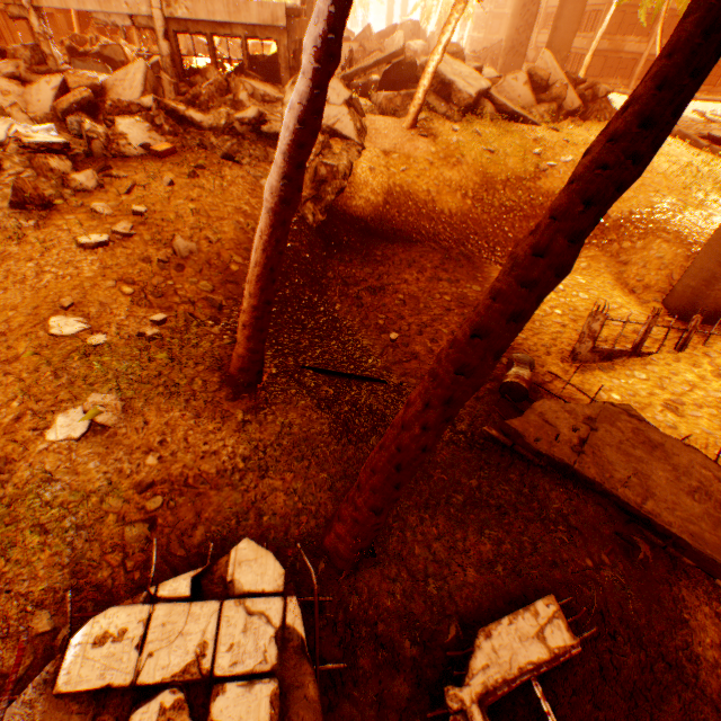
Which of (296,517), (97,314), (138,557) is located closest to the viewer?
(138,557)

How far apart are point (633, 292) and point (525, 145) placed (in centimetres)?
695

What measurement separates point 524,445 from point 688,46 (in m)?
4.94

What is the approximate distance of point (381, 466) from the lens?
3090 millimetres

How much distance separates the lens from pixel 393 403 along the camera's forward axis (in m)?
6.74

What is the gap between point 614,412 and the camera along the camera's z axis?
6770 mm

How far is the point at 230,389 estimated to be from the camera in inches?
217

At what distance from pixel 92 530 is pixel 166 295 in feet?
14.1

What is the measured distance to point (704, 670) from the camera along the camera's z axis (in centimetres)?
425

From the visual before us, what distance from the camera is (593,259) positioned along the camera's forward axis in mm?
12617

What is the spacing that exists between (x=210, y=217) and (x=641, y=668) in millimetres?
10589

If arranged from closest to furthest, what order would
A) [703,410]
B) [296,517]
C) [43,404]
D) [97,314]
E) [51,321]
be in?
[296,517], [43,404], [51,321], [97,314], [703,410]

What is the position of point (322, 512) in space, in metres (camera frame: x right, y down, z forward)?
(-0.45, 1.81, 4.32)

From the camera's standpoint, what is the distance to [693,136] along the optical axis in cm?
1947

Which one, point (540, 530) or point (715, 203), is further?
point (715, 203)

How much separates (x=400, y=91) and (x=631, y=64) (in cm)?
4157

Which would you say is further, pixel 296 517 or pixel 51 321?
pixel 51 321

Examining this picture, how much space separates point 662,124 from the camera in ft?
7.27

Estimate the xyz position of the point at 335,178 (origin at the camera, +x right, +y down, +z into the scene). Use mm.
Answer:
(-802, -5757, 11406)

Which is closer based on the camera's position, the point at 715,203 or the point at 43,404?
the point at 43,404

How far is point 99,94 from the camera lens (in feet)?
46.5

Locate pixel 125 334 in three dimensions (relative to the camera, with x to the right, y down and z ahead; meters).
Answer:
(-3.75, -0.42, 5.75)

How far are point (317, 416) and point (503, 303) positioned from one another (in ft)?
12.7
